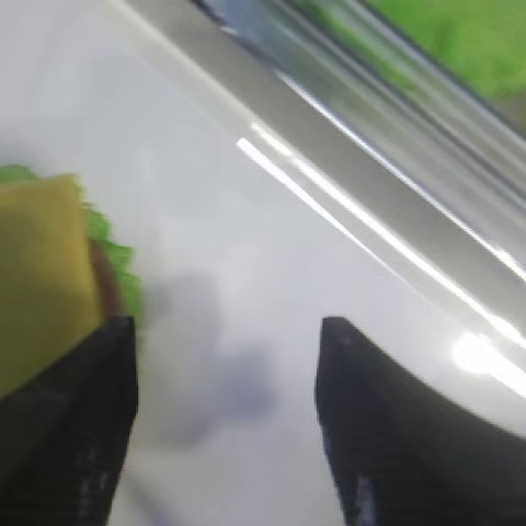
the brown patty at (110, 298) lateral offset from jaws:
Left: 0.035 meters
end effector approach offset of the brown patty at (110, 298):
0.036 meters
